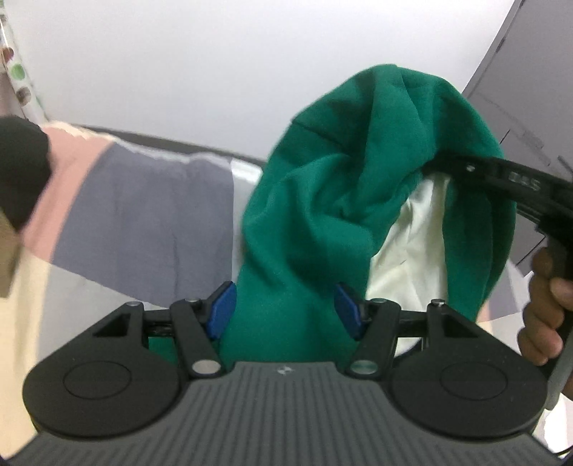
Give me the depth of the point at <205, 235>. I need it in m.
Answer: It's about 0.250 m away.
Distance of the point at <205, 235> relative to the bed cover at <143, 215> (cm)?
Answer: I get 6.5 cm.
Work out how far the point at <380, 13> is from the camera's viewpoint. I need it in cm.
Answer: 88.7 cm from the camera.
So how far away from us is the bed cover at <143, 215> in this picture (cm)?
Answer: I'd estimate 23.3 cm.
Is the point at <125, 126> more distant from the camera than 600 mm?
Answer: Yes
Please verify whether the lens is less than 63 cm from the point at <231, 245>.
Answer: Yes
